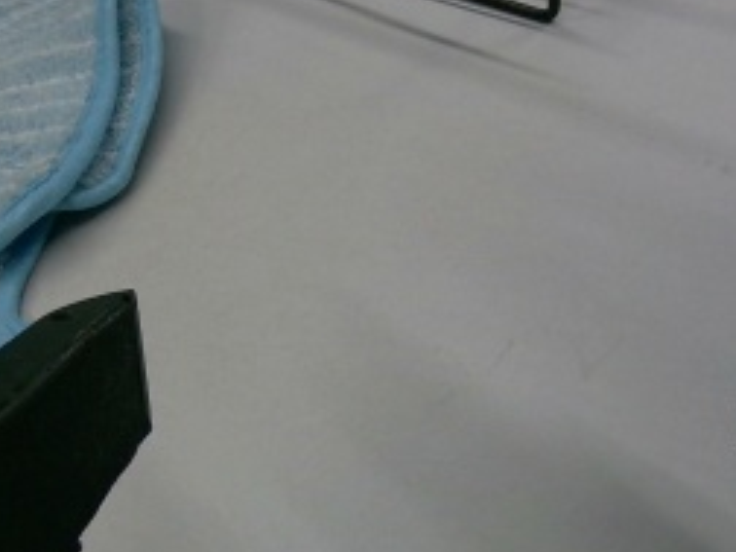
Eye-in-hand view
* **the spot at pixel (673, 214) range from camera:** 17 cm.
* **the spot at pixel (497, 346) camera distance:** 15 cm.
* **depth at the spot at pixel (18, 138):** 22 cm.
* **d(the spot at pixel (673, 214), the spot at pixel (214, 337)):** 13 cm.
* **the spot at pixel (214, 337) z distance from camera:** 17 cm.
